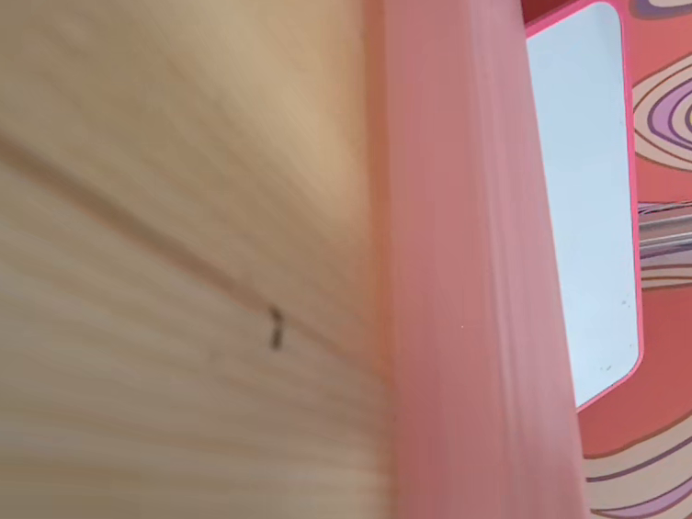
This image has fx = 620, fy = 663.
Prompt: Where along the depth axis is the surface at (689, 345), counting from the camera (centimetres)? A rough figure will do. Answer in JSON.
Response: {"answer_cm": 61}

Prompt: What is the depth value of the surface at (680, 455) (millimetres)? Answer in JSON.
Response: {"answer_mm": 575}

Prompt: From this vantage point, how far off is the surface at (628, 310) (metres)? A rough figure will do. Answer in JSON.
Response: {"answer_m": 0.51}

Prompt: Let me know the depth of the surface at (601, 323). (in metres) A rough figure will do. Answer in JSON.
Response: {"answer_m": 0.50}

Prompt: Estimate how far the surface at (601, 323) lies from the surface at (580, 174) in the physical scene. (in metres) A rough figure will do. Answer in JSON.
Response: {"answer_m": 0.15}

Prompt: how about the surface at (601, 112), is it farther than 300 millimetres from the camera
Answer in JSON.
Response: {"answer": true}

